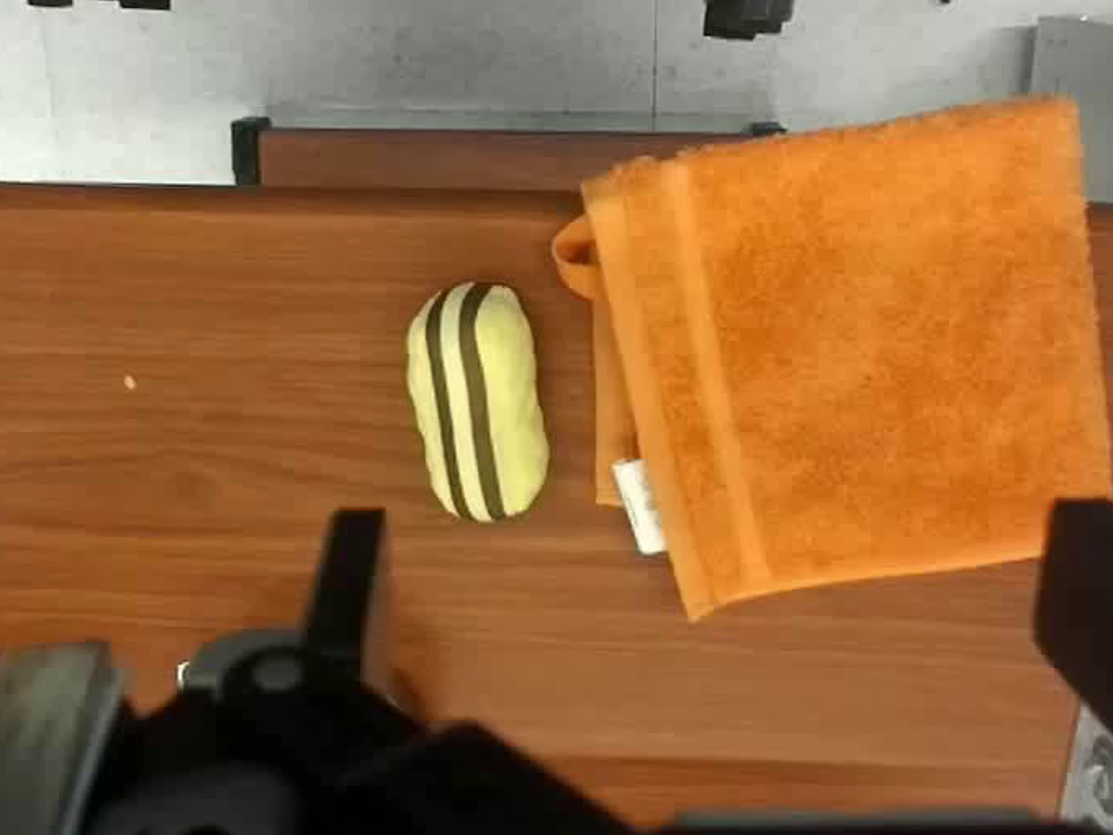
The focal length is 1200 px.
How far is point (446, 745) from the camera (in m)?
0.10
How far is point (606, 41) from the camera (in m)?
1.14
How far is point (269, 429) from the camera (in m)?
0.51
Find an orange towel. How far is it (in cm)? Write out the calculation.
Pixel: (835, 277)
Endpoints: (596, 401), (1095, 316)
Size in pixels = √((1095 − 596)² + (401 − 316)²) = 506 px
True size ≈ 18.2 cm
Distance from the camera = focal length × true size ÷ size in pixels = 1200 × 18.2 ÷ 506 = 43.2 cm
